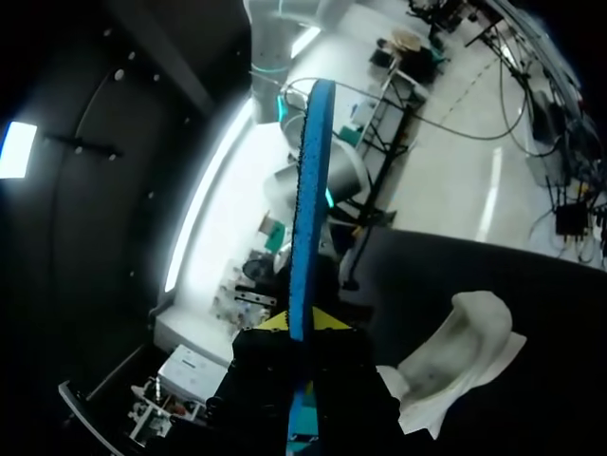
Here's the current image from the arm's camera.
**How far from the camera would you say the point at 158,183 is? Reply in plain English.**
The camera sees the point at 158,183 at a depth of 247.8 centimeters.

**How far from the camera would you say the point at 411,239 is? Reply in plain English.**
The camera sees the point at 411,239 at a depth of 45.8 centimeters.

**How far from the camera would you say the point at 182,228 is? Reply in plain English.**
The camera sees the point at 182,228 at a depth of 259.5 centimeters.

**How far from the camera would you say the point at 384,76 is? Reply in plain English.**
The camera sees the point at 384,76 at a depth of 277.0 centimeters.

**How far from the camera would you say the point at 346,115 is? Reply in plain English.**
The camera sees the point at 346,115 at a depth of 269.9 centimeters.

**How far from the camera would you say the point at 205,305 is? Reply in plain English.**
The camera sees the point at 205,305 at a depth of 324.1 centimeters.

